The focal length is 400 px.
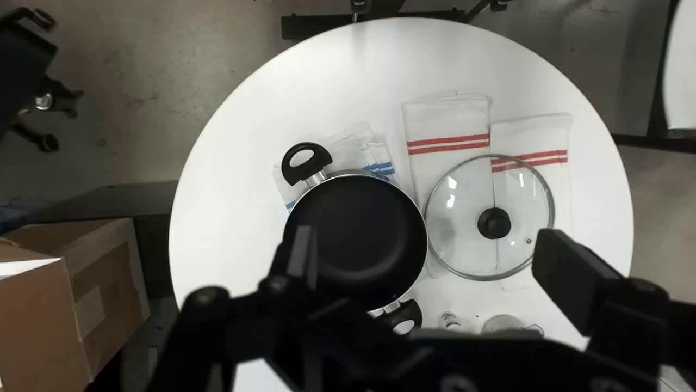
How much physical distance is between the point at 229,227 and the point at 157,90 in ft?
3.146

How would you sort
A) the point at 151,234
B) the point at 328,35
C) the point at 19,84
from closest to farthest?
the point at 19,84 < the point at 328,35 < the point at 151,234

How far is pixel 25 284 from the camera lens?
0.772 metres

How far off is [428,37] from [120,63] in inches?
49.31

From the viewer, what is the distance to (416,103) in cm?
72.9

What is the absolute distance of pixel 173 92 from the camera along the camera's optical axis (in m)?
1.485

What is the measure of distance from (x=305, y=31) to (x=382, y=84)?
0.770 meters

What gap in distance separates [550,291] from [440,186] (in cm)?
61.7

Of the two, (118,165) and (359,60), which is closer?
(359,60)

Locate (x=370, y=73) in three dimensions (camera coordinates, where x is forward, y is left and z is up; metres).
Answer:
(0.722, -0.040, 0.225)

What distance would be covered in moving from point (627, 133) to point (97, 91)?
6.615 feet

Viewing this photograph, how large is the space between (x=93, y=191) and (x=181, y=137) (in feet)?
1.350

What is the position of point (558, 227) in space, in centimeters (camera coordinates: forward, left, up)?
(77.3, -40.7, -5.7)

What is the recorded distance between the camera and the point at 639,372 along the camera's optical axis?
0.078m

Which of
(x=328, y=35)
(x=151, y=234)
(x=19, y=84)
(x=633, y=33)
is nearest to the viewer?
(x=19, y=84)

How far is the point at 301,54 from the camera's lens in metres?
0.716

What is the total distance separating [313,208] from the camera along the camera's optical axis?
74.8 cm

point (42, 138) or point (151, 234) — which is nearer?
point (151, 234)

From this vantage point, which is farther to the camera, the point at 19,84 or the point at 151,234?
the point at 151,234

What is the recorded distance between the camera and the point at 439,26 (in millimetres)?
703

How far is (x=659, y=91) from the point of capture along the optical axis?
103.0 cm

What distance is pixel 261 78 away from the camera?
2.382 feet

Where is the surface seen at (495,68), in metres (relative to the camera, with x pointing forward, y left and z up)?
(0.714, -0.263, 0.231)
